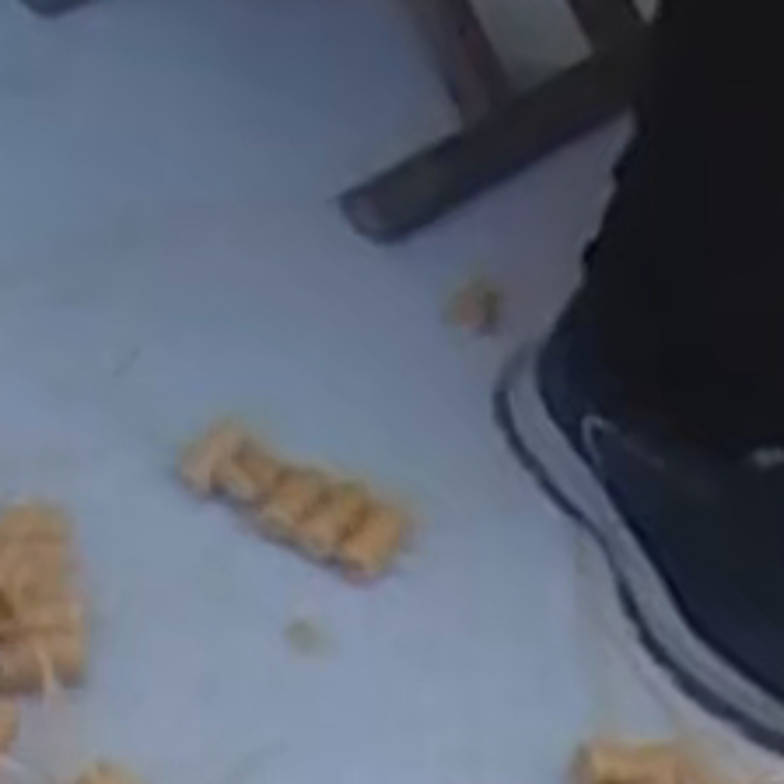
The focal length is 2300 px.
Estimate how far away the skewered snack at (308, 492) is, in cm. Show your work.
Edge pixels: (182, 451), (404, 553)
Real size ≈ 11.0 cm
Size in pixels = √((404 - 182)² + (553 - 451)²) = 244 px
Depth = focal length × real size / size in pixels = 2300 × 11.0 / 244 = 103.7 cm
